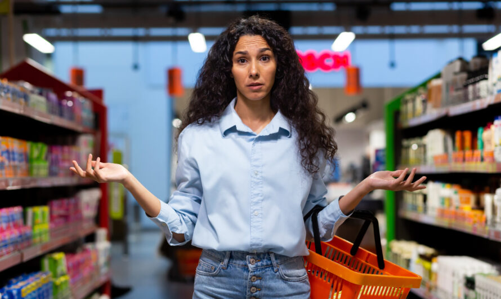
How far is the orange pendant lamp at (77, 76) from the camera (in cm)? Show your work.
Edges: (76, 66), (76, 86)
True size ≈ 37.3 cm
Size in the image = 86 - 66 = 20 px
Focal length ≈ 490 px
Distance from the camera = focal length * true size / size in the image = 490 * 37.3 / 20 = 913.9 cm
